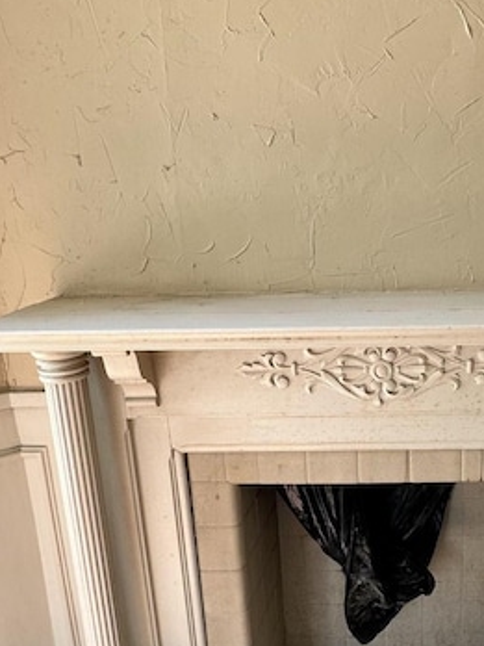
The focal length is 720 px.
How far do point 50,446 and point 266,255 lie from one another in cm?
77

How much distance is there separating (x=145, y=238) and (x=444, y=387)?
775mm

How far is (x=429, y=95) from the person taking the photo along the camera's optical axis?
5.06 feet

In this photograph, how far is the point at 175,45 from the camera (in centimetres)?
163

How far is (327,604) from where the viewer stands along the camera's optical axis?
7.72 feet

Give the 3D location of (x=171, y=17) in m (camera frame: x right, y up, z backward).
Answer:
(-0.14, 0.65, -1.62)

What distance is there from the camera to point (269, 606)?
222 cm

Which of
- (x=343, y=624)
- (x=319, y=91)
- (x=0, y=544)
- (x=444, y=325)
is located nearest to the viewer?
(x=444, y=325)

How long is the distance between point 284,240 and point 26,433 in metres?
0.85

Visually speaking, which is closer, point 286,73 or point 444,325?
point 444,325

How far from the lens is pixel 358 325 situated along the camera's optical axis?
4.56 feet

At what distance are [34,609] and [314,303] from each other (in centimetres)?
118

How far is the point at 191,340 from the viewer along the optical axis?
1.47 metres

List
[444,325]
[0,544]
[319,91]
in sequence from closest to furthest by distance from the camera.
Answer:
1. [444,325]
2. [319,91]
3. [0,544]

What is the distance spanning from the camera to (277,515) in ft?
7.54

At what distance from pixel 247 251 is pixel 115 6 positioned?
0.58 meters

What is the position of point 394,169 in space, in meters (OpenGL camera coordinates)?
(0.35, 0.34, -1.59)

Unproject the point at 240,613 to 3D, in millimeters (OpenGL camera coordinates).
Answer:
(3, -776, -1929)

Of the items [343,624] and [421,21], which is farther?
[343,624]

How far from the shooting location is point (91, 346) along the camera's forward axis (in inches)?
60.0

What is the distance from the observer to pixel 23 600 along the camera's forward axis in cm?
205

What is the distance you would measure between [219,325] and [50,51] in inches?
29.4

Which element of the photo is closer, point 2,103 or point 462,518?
point 2,103
